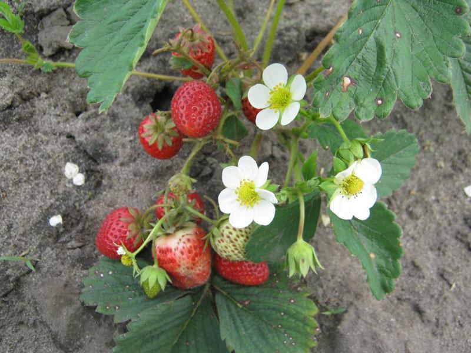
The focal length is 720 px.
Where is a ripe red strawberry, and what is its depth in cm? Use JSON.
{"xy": [185, 256], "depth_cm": 33.2}
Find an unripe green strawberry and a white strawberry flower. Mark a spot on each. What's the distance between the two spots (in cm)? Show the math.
Unripe green strawberry: at (231, 241), depth ≈ 32.9 cm
White strawberry flower: at (246, 194), depth ≈ 30.9 cm
Gap across the image ≈ 2.3 cm
Depth gap = 32.9 - 30.9 = 2.0 cm
Straight-line distance = sqrt(gap across the image^2 + depth gap^2) = sqrt(2.3^2 + 2.0^2) = 3.0 cm
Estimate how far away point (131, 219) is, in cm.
34.6
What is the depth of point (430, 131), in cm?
40.7
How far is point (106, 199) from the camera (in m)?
0.376
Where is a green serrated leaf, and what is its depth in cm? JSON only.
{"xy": [120, 290], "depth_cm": 34.8}
